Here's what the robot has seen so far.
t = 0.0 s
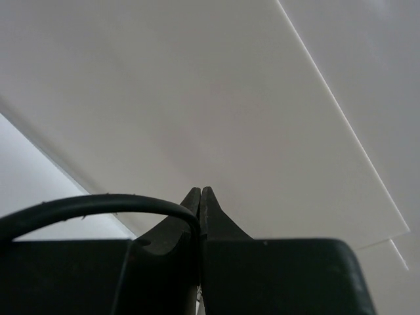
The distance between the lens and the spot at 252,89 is 439 millimeters.
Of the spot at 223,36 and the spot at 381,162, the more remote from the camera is the spot at 381,162.
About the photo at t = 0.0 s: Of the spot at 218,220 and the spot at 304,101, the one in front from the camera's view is the spot at 218,220.
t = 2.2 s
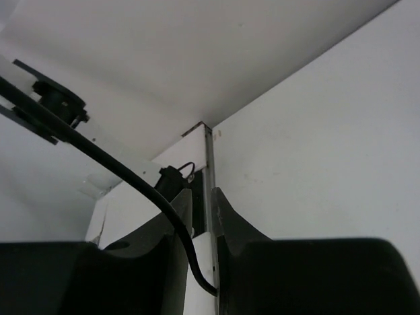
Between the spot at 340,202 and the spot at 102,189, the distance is 972 millimeters.
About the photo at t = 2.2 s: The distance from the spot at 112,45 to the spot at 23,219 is 1009 millimeters.
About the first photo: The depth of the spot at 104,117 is 510 millimeters.
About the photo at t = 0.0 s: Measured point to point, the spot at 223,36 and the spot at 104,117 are 278 millimeters apart.
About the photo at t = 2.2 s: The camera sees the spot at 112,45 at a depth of 691 millimeters.
